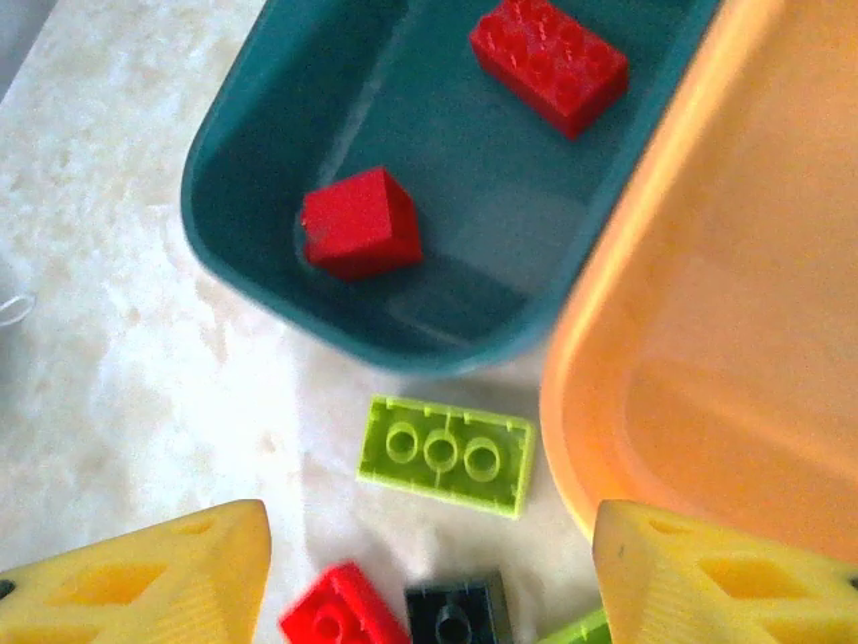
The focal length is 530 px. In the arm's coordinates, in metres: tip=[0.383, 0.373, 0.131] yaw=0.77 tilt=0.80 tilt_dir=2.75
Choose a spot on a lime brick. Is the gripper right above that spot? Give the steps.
Lime brick: pixel (445, 455)
Where the gripper would land: (548, 498)
Gap right in the picture ≈ -0.033 m
Gap up in the picture ≈ 0.016 m
Picture right, in the arm's axes = (cos(yaw), sin(yaw)) = (cos(0.77), sin(0.77)) = (0.718, 0.696)
Picture up, in the arm's axes = (-sin(yaw), cos(yaw)) = (-0.696, 0.718)
Move = gap right × picture right + gap up × picture up = -0.033 × (0.718, 0.696) + 0.016 × (-0.696, 0.718) = (-0.035, -0.011) m
Goal = tip + move = (0.383, 0.373) + (-0.035, -0.011) = (0.348, 0.362) m
Length of the move = √((-0.035)² + (-0.011)²) = 0.037 m
Lined up (within 0.02 m)? 0.037 ≥ 0.02, so no
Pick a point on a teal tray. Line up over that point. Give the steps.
Teal tray: pixel (255, 163)
Where the gripper would land: (548, 498)
Gap right in the picture ≈ -0.110 m
Gap up in the picture ≈ 0.141 m
Picture right, in the arm's axes = (cos(yaw), sin(yaw)) = (cos(0.77), sin(0.77)) = (0.718, 0.696)
Picture up, in the arm's axes = (-sin(yaw), cos(yaw)) = (-0.696, 0.718)
Move = gap right × picture right + gap up × picture up = -0.110 × (0.718, 0.696) + 0.141 × (-0.696, 0.718) = (-0.177, 0.025) m
Goal = tip + move = (0.383, 0.373) + (-0.177, 0.025) = (0.206, 0.398) m
Length of the move = √((-0.177)² + 0.025²) = 0.179 m
Lined up to begin with (within 0.02 m)? 0.179 ≥ 0.02, so no
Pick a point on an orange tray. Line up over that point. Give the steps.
Orange tray: pixel (751, 334)
Where the gripper would land: (548, 498)
Gap right in the picture ≈ 0.075 m
Gap up in the picture ≈ 0.054 m
Picture right, in the arm's axes = (cos(yaw), sin(yaw)) = (cos(0.77), sin(0.77)) = (0.718, 0.696)
Picture up, in the arm's axes = (-sin(yaw), cos(yaw)) = (-0.696, 0.718)
Move = gap right × picture right + gap up × picture up = 0.075 × (0.718, 0.696) + 0.054 × (-0.696, 0.718) = (0.016, 0.091) m
Goal = tip + move = (0.383, 0.373) + (0.016, 0.091) = (0.399, 0.464) m
Length of the move = √(0.016² + 0.091²) = 0.092 m
Lined up to begin with (within 0.02 m)? 0.092 ≥ 0.02, so no
